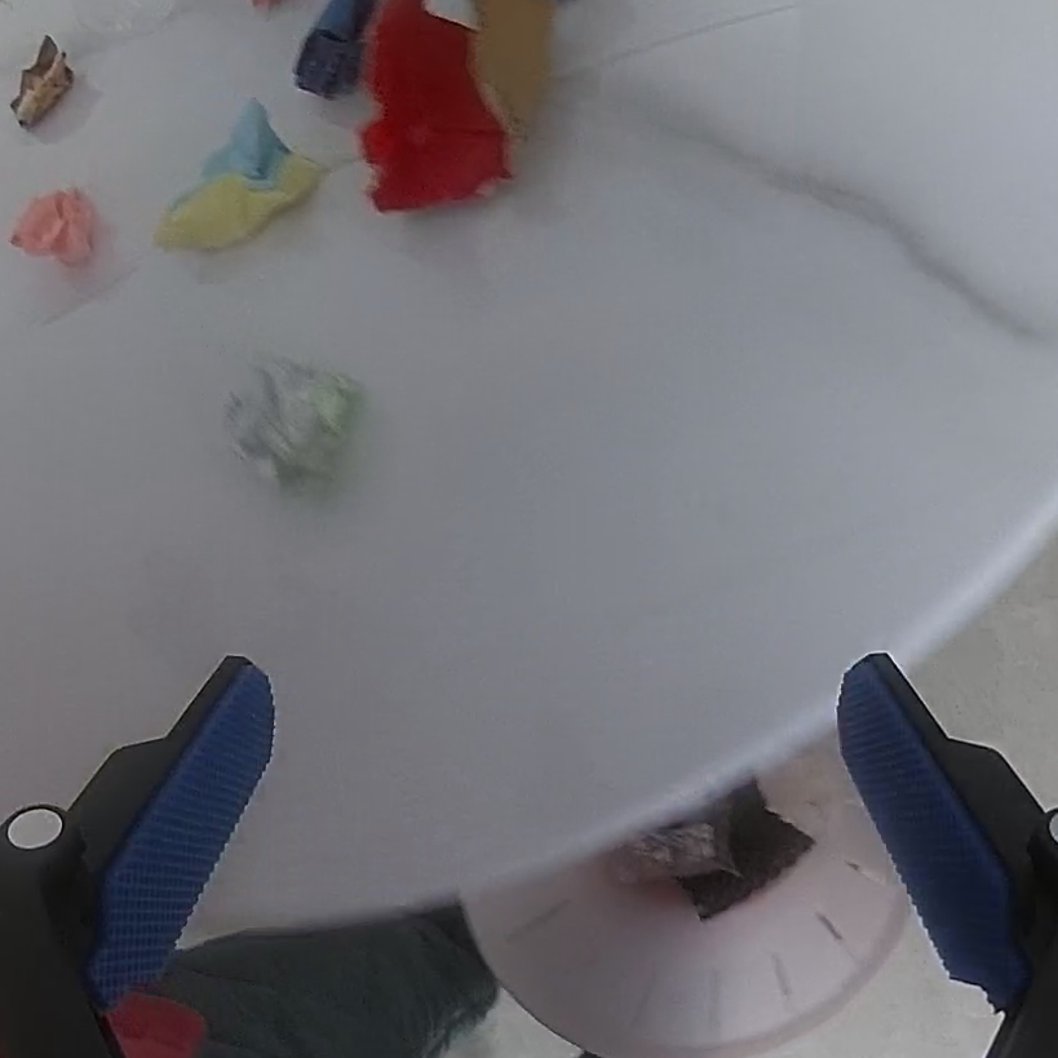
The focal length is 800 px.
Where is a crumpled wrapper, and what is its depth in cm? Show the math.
Location: (295, 420)
Edges: (270, 476), (308, 367)
Size in pixels = √((308 - 270)² + (476 - 367)²) = 115 px
True size ≈ 3.5 cm
Depth = focal length · true size / size in pixels = 800 · 3.5 / 115 = 24.3 cm
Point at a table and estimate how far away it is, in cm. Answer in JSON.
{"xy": [943, 251], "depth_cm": 21.1}
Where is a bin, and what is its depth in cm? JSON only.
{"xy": [685, 985], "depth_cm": 42.6}
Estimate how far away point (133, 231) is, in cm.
29.6
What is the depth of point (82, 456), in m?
0.261
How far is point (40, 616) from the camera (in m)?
0.243
